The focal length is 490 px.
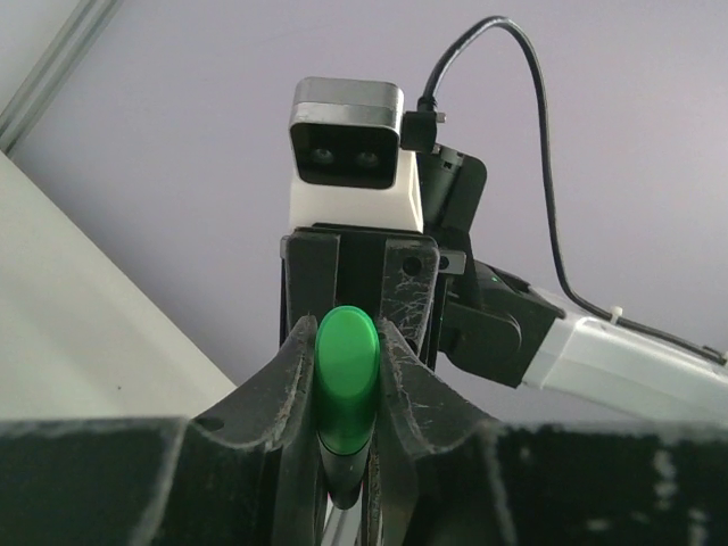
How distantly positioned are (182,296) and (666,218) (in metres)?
0.683

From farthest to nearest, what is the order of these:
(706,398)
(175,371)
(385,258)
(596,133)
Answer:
(596,133) > (175,371) > (706,398) > (385,258)

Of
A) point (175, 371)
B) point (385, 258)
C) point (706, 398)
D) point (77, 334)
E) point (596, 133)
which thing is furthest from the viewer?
point (596, 133)

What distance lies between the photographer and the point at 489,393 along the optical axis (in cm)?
67.9

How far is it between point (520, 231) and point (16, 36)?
2.346 ft

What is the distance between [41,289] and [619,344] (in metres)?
0.562

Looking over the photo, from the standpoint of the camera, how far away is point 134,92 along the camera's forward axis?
2.354 feet

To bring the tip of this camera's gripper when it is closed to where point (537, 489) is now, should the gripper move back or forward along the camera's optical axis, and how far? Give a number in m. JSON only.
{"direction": "back", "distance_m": 0.113}

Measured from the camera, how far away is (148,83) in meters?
0.714

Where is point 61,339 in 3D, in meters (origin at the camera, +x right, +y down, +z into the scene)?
(-0.312, 0.069, 0.495)

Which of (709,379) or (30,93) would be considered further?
(30,93)

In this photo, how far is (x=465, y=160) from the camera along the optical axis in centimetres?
26.7

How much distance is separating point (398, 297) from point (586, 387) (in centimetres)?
18.6

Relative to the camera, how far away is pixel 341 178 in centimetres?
19.9

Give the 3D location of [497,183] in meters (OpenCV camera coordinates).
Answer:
(0.180, -0.120, 0.662)

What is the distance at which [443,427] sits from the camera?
2.95 inches

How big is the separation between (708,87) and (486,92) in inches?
10.74

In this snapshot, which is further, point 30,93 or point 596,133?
point 30,93

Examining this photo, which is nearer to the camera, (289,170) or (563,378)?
(563,378)

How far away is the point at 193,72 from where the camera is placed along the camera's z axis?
70.4 centimetres

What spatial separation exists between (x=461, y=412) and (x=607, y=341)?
10.37 inches

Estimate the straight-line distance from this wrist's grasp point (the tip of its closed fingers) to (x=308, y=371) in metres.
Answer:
0.040

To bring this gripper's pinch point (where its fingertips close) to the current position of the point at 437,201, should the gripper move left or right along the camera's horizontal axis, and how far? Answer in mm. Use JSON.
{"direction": "right", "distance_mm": 44}

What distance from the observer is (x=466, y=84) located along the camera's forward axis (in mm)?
658

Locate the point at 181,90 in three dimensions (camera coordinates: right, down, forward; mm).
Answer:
(-268, -267, 708)

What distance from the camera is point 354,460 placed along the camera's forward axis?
0.414 feet

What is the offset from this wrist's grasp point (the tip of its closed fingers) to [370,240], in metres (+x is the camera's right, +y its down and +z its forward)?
(0.007, -0.031, 0.052)
